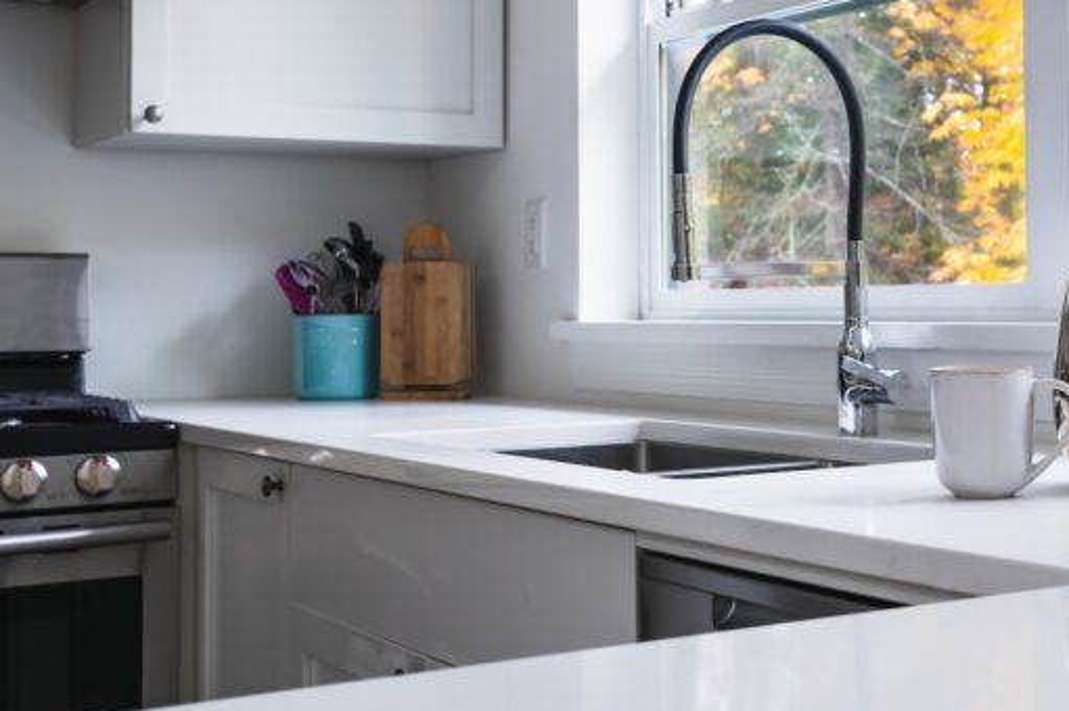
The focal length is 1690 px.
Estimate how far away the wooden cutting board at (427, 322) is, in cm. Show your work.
Edge pixels: (427, 222), (427, 399)
Actual size ~ 32.2 cm
Apparent size = 399 - 222 = 177 px
Distance = focal length * actual size / apparent size = 1690 * 32.2 / 177 = 307.4 cm
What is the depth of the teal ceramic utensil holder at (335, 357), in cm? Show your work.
Edge pixels: (337, 313), (337, 401)
Actual size ~ 16.0 cm
Apparent size = 401 - 313 = 88 px
Distance = focal length * actual size / apparent size = 1690 * 16.0 / 88 = 307.3 cm
